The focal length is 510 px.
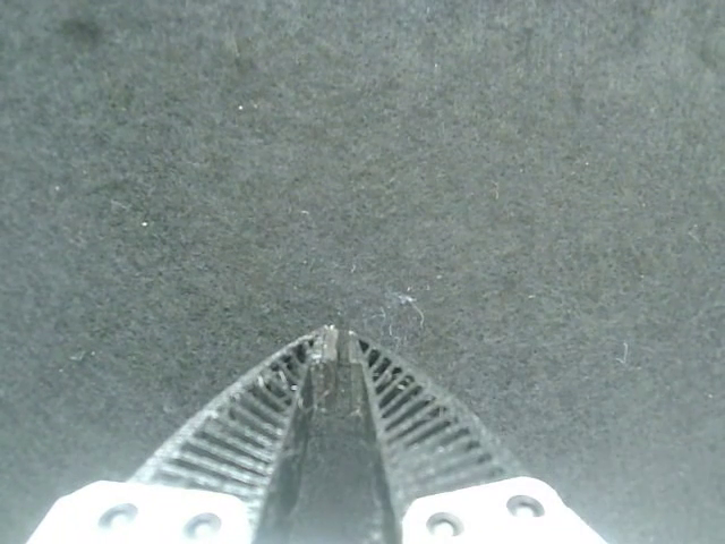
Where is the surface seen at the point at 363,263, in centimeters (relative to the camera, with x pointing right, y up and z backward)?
(-0.4, 0.3, -15.4)

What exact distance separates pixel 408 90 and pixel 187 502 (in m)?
0.129

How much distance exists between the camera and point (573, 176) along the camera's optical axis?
159 millimetres

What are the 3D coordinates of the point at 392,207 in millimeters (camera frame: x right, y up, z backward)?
(5, 20, -156)

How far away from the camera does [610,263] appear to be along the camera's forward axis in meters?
0.157

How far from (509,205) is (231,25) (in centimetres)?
10.1

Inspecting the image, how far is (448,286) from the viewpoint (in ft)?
0.506

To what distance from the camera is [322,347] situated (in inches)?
4.80

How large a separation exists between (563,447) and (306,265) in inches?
3.67

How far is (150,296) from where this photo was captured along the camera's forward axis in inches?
5.59

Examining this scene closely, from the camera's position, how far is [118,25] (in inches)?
6.11

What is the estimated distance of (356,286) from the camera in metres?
0.154

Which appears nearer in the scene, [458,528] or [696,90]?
[458,528]

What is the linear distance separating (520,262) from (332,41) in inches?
3.49

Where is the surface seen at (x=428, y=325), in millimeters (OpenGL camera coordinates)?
(16, -16, -153)

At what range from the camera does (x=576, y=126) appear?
16.0cm

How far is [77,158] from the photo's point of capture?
15.4 cm

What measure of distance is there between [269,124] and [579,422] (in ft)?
0.426

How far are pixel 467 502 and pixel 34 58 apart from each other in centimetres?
17.0

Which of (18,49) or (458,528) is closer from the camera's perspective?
(458,528)

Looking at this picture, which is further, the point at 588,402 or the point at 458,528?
the point at 588,402
